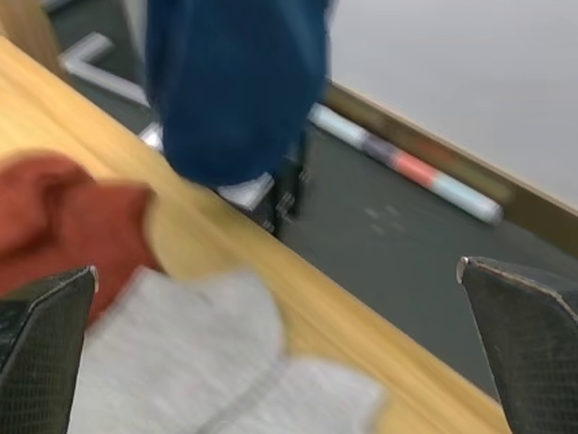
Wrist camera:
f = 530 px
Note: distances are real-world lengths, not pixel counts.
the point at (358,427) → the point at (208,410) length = 2.9 in
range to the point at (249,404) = 10.4 in
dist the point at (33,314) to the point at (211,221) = 10.3 in
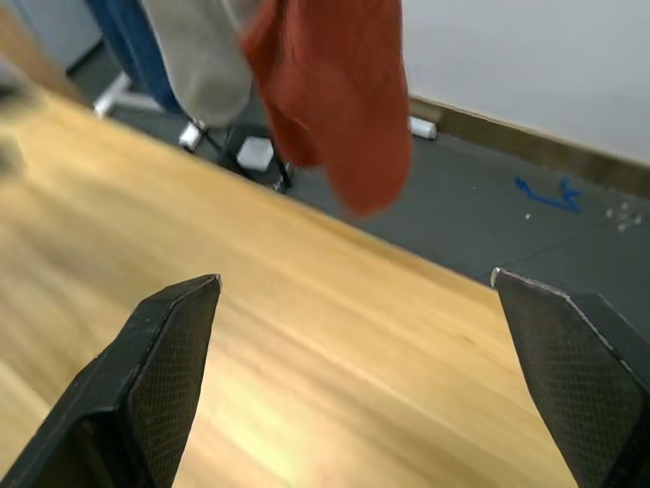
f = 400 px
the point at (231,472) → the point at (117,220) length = 9.6 in
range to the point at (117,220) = 14.6 in
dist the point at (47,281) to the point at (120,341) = 13.9 in
